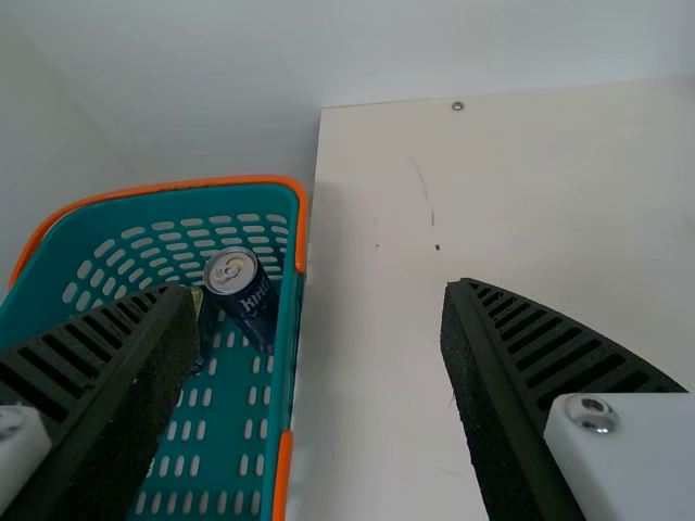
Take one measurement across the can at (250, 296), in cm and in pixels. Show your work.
Physical size ≈ 5.4 cm
Opposite edges: (228, 315), (269, 282)
Size in the image = √((269 − 228)² + (315 − 282)²) = 53 px
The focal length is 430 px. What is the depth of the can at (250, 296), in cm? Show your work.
Distance = focal length × physical size ÷ size in the image = 430 × 5.4 ÷ 53 = 43.8 cm
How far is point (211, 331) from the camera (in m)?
0.550
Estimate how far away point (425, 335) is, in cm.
36.2
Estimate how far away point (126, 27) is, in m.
0.467
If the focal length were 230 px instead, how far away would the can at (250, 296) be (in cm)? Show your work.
Distance = focal length × physical size ÷ size in the image = 230 × 5.4 ÷ 53 = 23.4 cm
